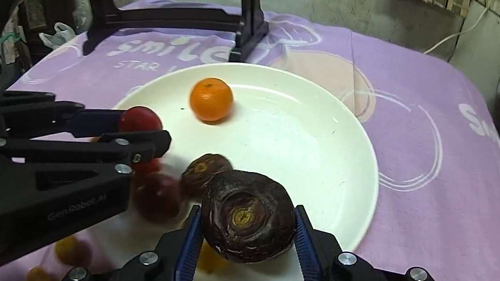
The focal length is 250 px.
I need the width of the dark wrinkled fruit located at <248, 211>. 0.042m, roughly.
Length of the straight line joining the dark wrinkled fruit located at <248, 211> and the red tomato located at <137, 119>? Roughly 0.094m.
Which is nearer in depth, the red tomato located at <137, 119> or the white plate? Looks like the red tomato.
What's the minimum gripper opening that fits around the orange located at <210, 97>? 0.044m or so.
